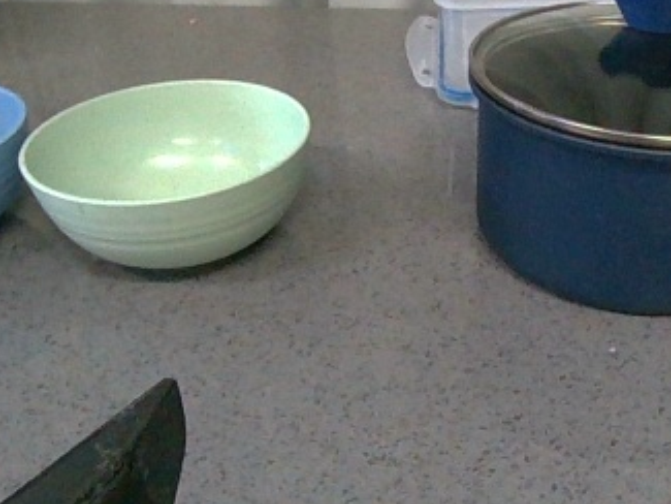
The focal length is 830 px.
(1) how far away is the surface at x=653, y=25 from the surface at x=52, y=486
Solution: 32.1 cm
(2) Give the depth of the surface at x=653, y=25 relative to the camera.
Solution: 33.3 cm
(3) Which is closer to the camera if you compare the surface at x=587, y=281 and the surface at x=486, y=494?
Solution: The surface at x=486, y=494
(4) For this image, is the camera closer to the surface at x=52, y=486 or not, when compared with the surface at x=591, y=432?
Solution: Yep
